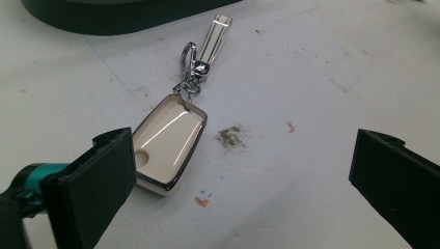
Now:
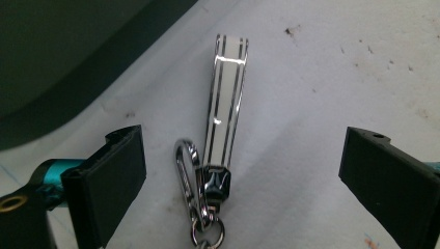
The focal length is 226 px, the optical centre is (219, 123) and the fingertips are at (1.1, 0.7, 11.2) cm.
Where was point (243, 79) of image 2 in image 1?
[225, 32]
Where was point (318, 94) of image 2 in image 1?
[269, 57]
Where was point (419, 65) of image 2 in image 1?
[332, 61]
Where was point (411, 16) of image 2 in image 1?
[330, 42]
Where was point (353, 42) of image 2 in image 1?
[294, 43]
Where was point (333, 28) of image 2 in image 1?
[283, 36]
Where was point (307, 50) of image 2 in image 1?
[266, 40]
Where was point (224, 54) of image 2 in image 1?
[217, 21]
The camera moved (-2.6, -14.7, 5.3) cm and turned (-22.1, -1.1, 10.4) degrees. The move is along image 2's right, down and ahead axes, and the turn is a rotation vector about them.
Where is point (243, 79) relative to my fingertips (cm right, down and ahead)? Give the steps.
Same point in image 1: (225, 32)
Lens distortion: small
Without the rotation = (225, 32) rotated by (22.1, 1.1, -10.4) degrees = (201, -95)
Shift in y = -95 - 79 = -174 px
Pixels from centre = -95 - 123 = -218 px
Depth = (focal length × move down - pixels from centre × move ahead) / shift = (226 × (-14.7) - (-218) × 5.3) / (-174) = (-3322.2 - (-1155.4)) / (-174) = -2166.8 / (-174) = 12.5 cm
Right of the camera = (x - centre x) × depth / focal length = (243 - 219) × 12.5 / 226 = 1.3 cm
Down from the camera = (y - centre y) × depth / focal length = (79 - 123) × 12.5 / 226 = -2.4 cm
From the fingertips = (right, down, depth) - fingertips = (1.3, -2.4, 12.5) - (1.1, 0.7, 11.2) = (0.2, -3.1, 1.3) cm
Between the fingers? no
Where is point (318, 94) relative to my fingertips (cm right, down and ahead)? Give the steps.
Same point in image 1: (269, 57)
Lens distortion: small
Without the rotation = (269, 57) rotated by (22.1, 1.1, -10.4) degrees = (261, -68)
Shift in y = -68 - 94 = -162 px
Pixels from centre = -68 - 123 = -191 px
Depth = (focal length × move down - pixels from centre × move ahead) / shift = (226 × (-14.7) - (-191) × 5.3) / (-162) = (-3322.2 - (-1012.3)) / (-162) = -2309.9 / (-162) = 14.3 cm
Right of the camera = (x - centre x) × depth / focal length = (318 - 219) × 14.3 / 226 = 6.3 cm
Down from the camera = (y - centre y) × depth / focal length = (94 - 123) × 14.3 / 226 = -1.8 cm
From the fingertips = (right, down, depth) - fingertips = (6.3, -1.8, 14.3) - (1.1, 0.7, 11.2) = (5.2, -2.5, 3.1) cm
Between the fingers? no
